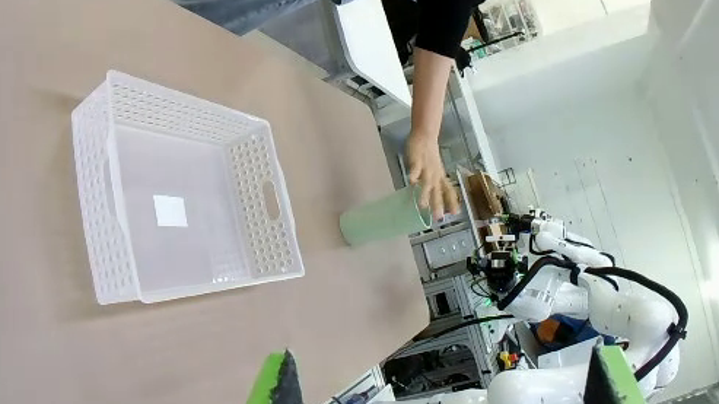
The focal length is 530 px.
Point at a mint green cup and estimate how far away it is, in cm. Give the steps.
Position in the image: (393, 216)
Opposite edges: (379, 200), (390, 236)
Size in the image = sqrt((390 - 379)^2 + (236 - 200)^2) = 38 px
Real size: about 6.9 cm
Distance from the camera = focal length * real size / size in the image = 530 * 6.9 / 38 = 96.2 cm
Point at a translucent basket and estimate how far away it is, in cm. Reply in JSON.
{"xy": [185, 204], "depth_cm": 57.6}
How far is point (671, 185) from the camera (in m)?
4.63
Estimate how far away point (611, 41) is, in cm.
416.3
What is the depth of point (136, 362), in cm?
43.0
